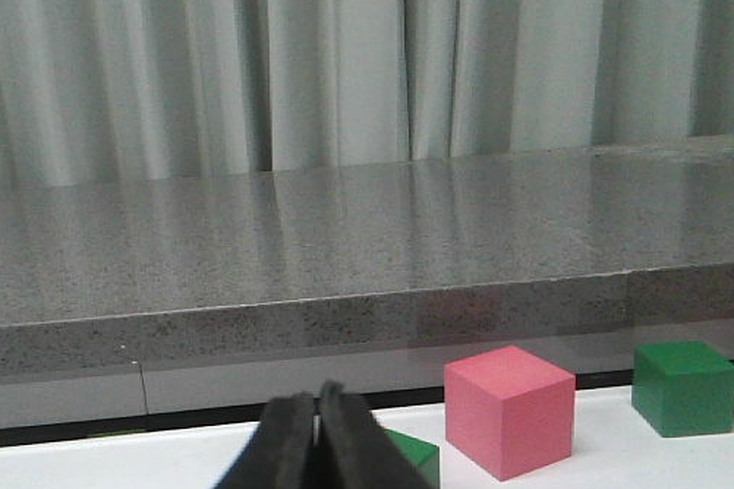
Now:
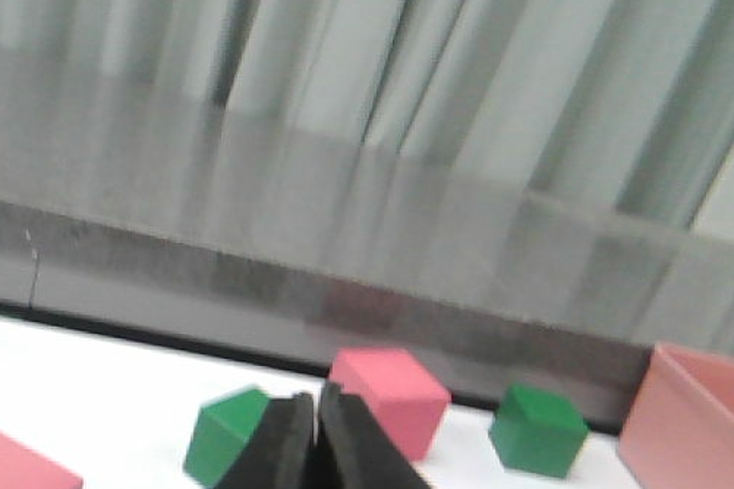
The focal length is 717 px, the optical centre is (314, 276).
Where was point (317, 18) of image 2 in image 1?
[330, 58]
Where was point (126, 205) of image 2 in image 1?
[202, 291]
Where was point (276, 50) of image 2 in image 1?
[301, 102]
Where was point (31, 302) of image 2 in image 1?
[147, 412]
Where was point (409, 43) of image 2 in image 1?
[425, 49]
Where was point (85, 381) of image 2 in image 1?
[214, 467]
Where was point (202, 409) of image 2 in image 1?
hidden
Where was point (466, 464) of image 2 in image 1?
[617, 441]
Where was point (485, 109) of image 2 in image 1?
[522, 83]
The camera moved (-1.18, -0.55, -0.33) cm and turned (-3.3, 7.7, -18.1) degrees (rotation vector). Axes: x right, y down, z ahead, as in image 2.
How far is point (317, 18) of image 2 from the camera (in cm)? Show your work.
In image 1: (330, 58)
Lens distortion: small
Corrected for the turn = (330, 58) rotated by (3.3, -7.7, 18.1) degrees = (309, 14)
Shift in x = 309 − 317 = -8 px, too small to triangulate
Depth by eye ≈ 110.5 cm
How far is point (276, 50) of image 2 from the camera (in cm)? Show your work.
In image 1: (301, 102)
Lens distortion: small
Corrected for the turn = (301, 102) rotated by (3.3, -7.7, 18.1) degrees = (267, 46)
Shift in x = 267 − 276 = -9 px, too small to triangulate
Depth by eye ≈ 109.9 cm
